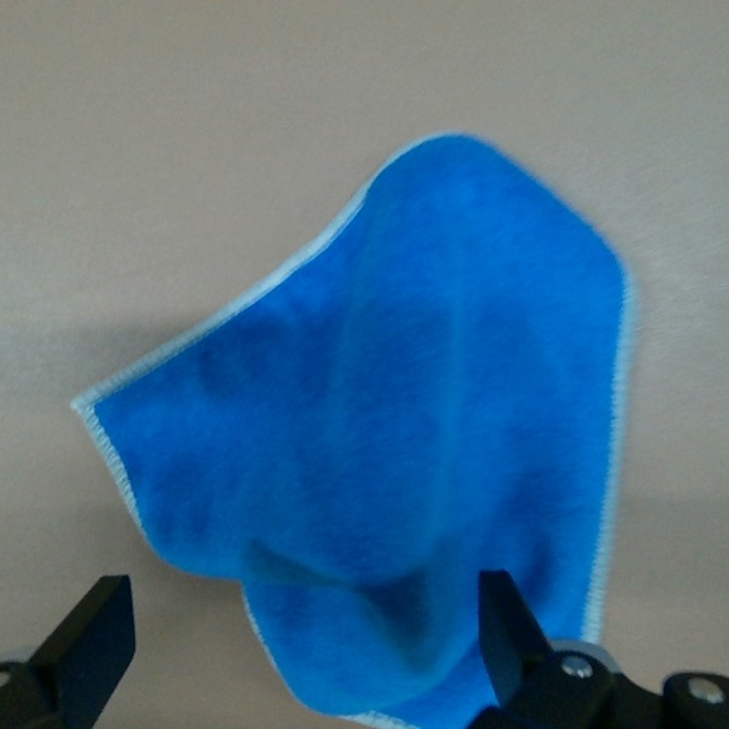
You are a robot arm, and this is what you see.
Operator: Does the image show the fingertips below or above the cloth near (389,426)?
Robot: below
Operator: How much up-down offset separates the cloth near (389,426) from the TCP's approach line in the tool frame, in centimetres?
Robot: up 3.5
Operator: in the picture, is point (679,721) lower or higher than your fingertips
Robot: lower
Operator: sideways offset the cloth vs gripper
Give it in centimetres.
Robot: right 2.6
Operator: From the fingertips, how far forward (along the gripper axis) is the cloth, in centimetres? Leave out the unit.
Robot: 4.2
